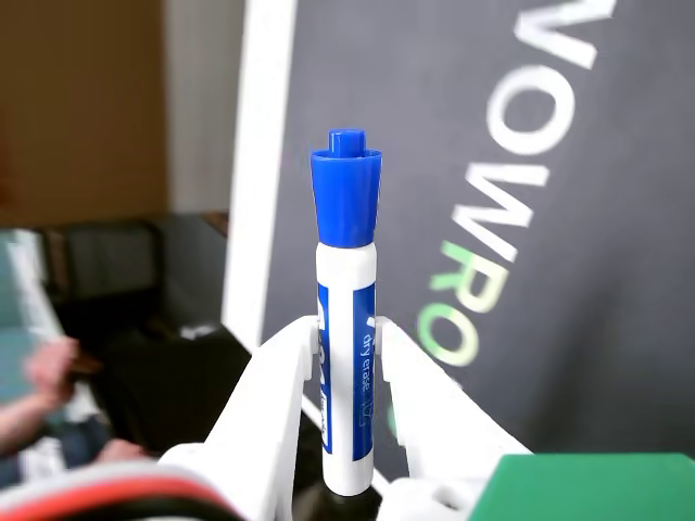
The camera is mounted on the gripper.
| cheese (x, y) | Not visible. |
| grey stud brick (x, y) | Grey stud brick not visible. |
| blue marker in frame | Yes. |
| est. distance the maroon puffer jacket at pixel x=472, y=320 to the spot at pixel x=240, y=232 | No maroon puffer jacket in view. |
